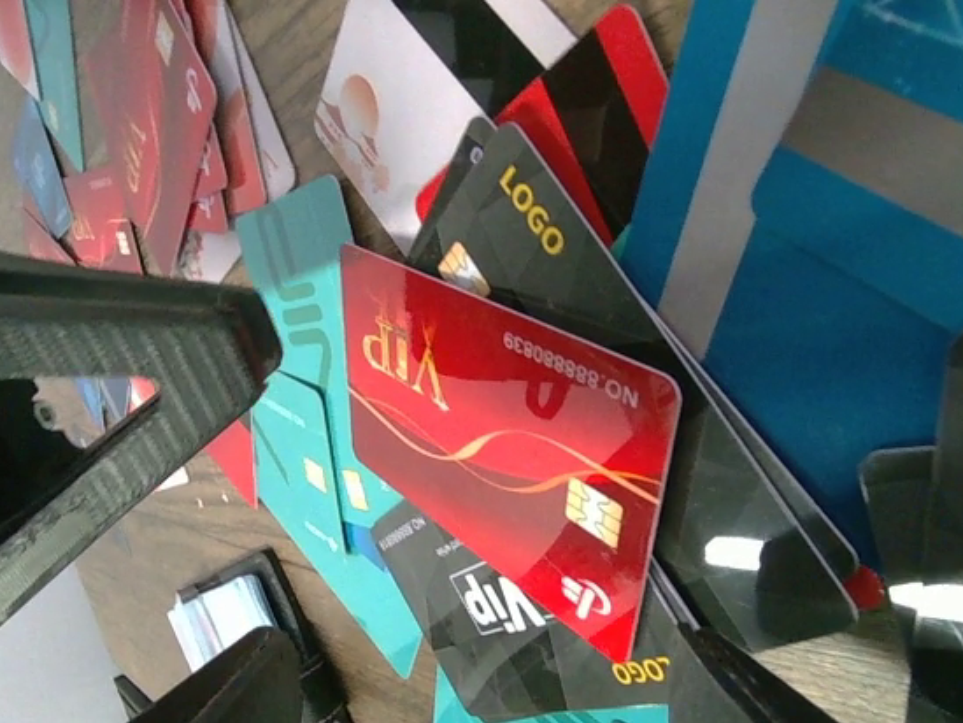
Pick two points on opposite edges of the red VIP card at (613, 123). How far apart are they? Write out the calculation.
Actual size ≈ 2.1 cm
Edge pixels: (557, 176), (665, 76)
Apparent size = √((665 − 557)² + (176 − 76)²) = 147 px
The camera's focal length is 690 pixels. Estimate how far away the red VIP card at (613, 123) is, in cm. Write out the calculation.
Depth = focal length × actual size / apparent size = 690 × 2.1 / 147 = 9.9 cm
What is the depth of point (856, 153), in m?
0.072
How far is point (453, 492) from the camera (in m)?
0.139
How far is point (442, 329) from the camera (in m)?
0.126
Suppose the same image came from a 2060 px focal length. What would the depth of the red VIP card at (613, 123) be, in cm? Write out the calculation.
Depth = focal length × actual size / apparent size = 2060 × 2.1 / 147 = 29.4 cm
